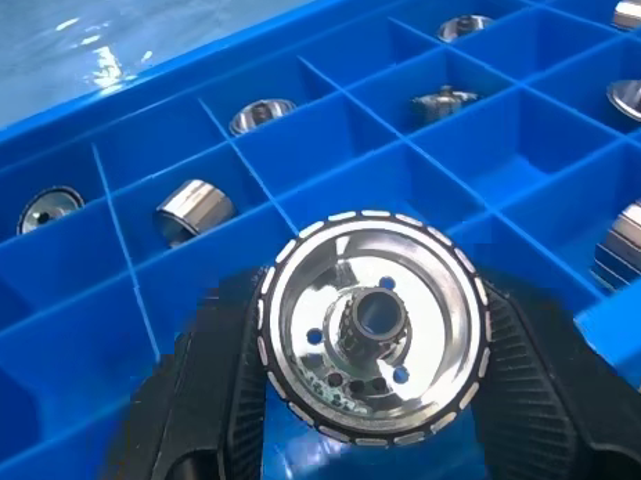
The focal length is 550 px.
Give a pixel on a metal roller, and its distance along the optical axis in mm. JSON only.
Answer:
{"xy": [373, 325], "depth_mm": 81}

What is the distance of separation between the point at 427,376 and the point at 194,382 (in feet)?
0.110

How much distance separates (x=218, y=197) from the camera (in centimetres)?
20.9

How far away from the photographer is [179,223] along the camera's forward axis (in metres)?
0.204

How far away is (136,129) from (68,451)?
15.8 cm

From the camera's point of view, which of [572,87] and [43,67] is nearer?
[572,87]

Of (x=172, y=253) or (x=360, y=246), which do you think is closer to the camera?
(x=360, y=246)

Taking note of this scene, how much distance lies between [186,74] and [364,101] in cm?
8.4

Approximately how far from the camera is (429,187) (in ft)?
0.674

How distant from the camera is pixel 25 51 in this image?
1.701 ft

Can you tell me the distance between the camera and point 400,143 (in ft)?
0.678

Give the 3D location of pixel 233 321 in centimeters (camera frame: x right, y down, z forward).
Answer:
(-1.3, 1.2, 7.9)

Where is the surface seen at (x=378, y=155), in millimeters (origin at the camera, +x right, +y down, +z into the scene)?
(22, -32, 205)

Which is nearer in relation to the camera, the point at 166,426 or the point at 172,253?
the point at 166,426

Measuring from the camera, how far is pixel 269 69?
0.265 metres

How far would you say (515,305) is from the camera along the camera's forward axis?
8.1 cm

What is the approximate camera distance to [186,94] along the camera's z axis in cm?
25.4
